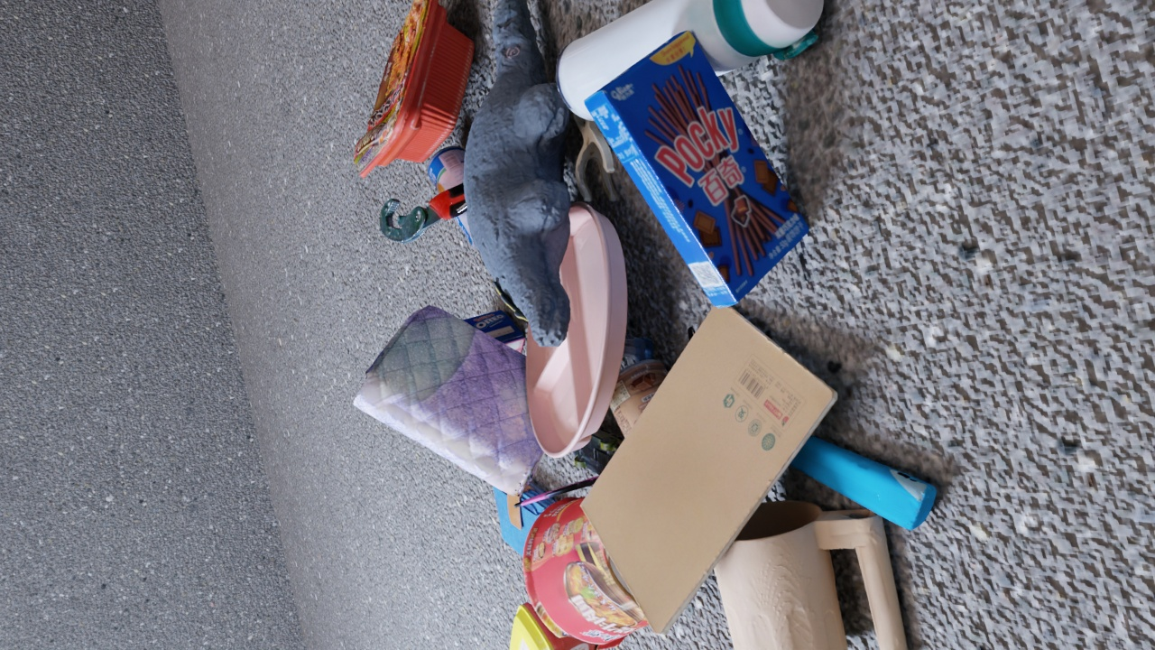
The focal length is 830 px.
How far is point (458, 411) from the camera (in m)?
0.811
